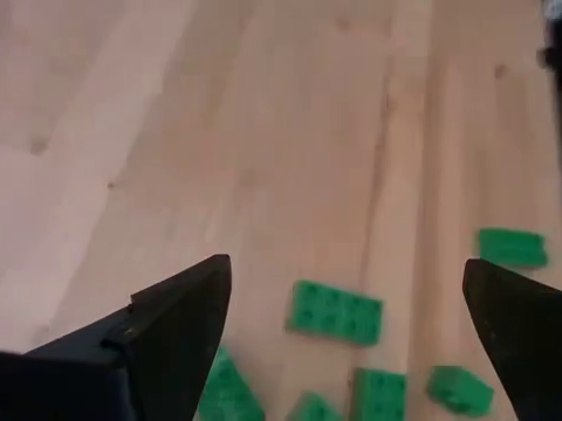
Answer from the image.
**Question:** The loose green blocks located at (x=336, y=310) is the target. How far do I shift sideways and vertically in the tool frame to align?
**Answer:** 0.4 cm to the right and 9.4 cm down

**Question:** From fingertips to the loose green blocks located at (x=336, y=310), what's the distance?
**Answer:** Approx. 15.5 cm

